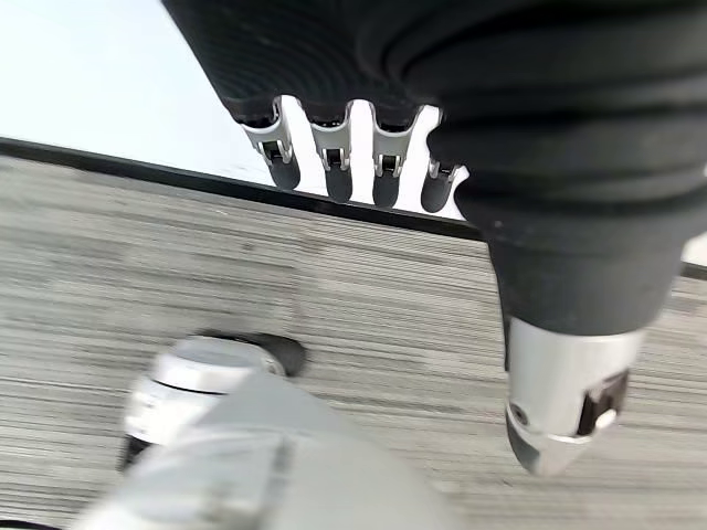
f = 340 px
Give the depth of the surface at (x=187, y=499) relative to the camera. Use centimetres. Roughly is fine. The distance from the camera to the surface at (x=187, y=499) is 14 cm.
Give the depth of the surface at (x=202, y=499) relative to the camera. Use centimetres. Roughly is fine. The distance from the camera to the surface at (x=202, y=499) is 14 cm.
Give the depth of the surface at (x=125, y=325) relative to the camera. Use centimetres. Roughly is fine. The distance from the camera to the surface at (x=125, y=325) is 52 cm.
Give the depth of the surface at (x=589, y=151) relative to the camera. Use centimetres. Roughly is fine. The distance from the camera to the surface at (x=589, y=151) is 5 cm.
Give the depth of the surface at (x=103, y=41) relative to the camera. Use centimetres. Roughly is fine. The distance from the camera to the surface at (x=103, y=41) is 44 cm.
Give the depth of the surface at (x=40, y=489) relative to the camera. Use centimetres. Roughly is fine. The distance from the camera to the surface at (x=40, y=489) is 46 cm.
